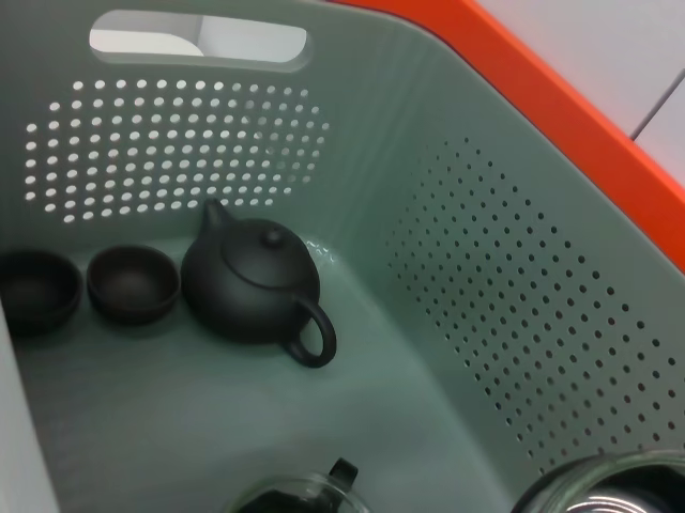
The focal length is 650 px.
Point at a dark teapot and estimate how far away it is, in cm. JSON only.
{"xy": [248, 271], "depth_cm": 35.1}
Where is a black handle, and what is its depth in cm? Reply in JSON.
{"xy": [295, 347], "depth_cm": 37.5}
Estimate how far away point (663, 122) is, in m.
0.288
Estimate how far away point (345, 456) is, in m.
0.346
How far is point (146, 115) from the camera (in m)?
0.334
